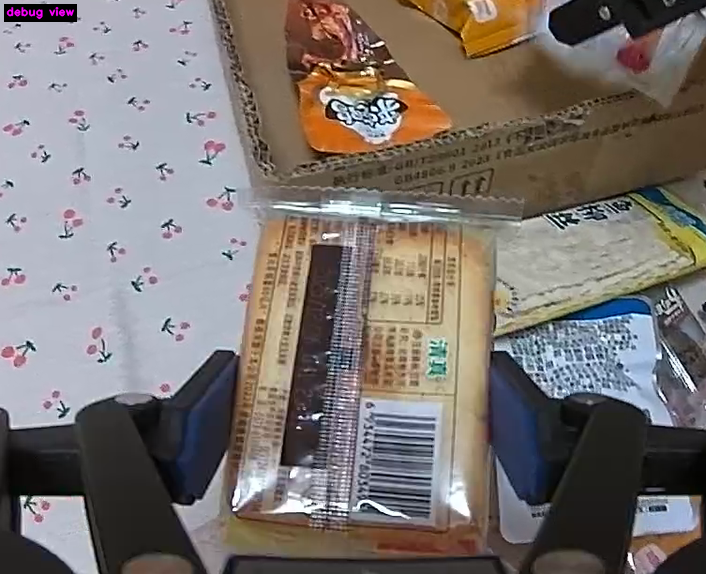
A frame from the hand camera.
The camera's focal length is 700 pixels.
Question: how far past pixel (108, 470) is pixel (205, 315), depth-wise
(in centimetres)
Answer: 23.5 cm

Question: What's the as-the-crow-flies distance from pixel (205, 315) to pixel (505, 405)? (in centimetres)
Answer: 21.2 cm

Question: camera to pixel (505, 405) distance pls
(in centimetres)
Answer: 12.9 cm

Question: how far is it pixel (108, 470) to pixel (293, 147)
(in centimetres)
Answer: 28.8 cm

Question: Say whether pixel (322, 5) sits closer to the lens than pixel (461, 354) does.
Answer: No

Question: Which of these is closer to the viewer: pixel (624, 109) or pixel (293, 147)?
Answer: Pixel (624, 109)

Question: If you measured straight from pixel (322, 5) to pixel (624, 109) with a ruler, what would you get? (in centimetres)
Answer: 18.7 cm

